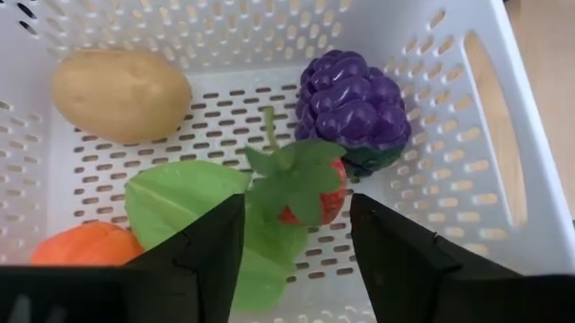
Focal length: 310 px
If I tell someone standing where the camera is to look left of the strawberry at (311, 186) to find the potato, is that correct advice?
Yes.

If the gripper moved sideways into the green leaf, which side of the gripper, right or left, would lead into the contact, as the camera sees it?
Left.

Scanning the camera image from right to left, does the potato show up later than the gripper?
Yes.

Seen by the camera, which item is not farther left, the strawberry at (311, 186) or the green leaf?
The strawberry.

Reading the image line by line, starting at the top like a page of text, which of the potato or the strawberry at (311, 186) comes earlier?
The potato.

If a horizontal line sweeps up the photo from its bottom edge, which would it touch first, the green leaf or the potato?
The green leaf.

